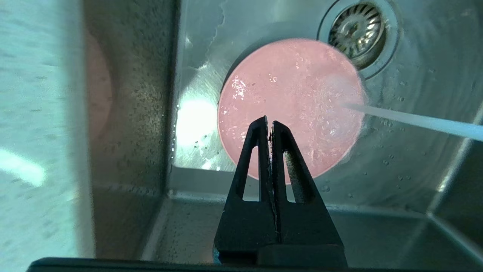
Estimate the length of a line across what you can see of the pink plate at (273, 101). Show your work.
Real size ≈ 19.5 cm
Edges: (221, 92), (362, 117)
Apparent size = √((362 - 221)² + (117 - 92)²) = 143 px
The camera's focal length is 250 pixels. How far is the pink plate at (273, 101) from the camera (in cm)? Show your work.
Distance from the camera = focal length × real size / apparent size = 250 × 19.5 / 143 = 34.1 cm
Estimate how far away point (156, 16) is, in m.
0.23
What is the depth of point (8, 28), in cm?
10.0
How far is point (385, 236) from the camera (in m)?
0.38
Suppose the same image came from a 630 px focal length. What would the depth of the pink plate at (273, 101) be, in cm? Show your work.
Distance from the camera = focal length × real size / apparent size = 630 × 19.5 / 143 = 85.9 cm
